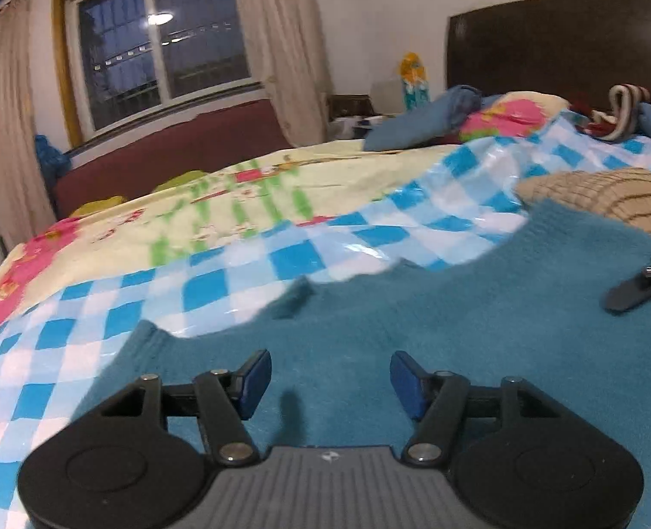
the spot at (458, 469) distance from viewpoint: 5.0 centimetres
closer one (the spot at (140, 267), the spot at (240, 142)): the spot at (140, 267)
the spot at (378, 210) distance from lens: 48.3 centimetres
